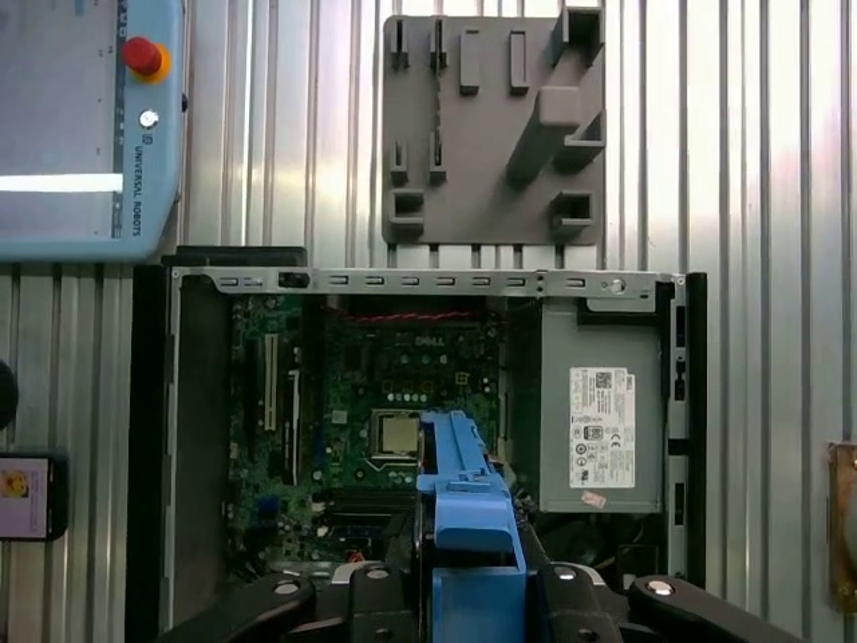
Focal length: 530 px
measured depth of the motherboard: 0.479 meters
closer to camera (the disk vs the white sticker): the disk
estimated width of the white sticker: 0.043 meters
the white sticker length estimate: 0.078 meters
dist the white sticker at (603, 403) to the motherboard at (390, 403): 0.201 meters
